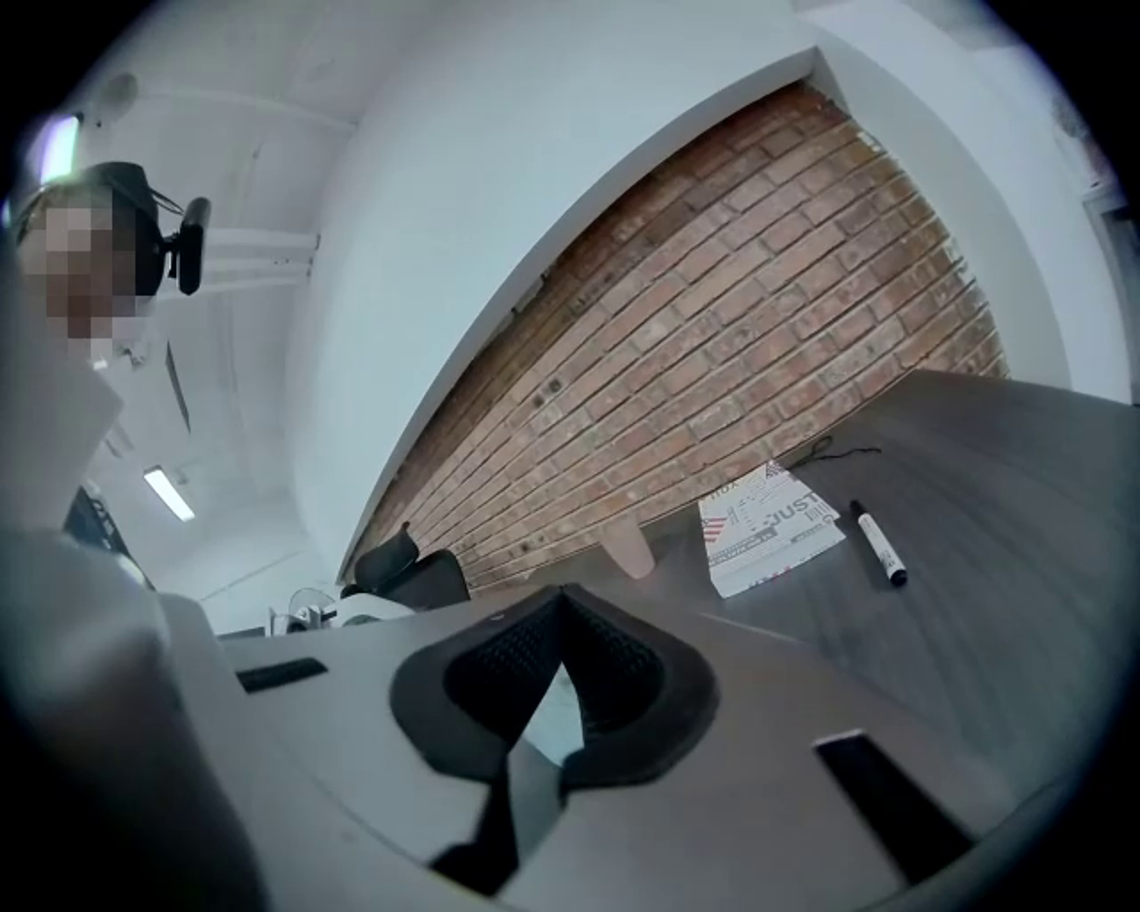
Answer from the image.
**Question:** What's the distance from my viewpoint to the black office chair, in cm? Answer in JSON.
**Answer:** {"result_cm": 83.9}

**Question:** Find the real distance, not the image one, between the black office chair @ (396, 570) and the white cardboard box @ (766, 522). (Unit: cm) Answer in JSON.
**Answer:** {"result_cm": 110.0}

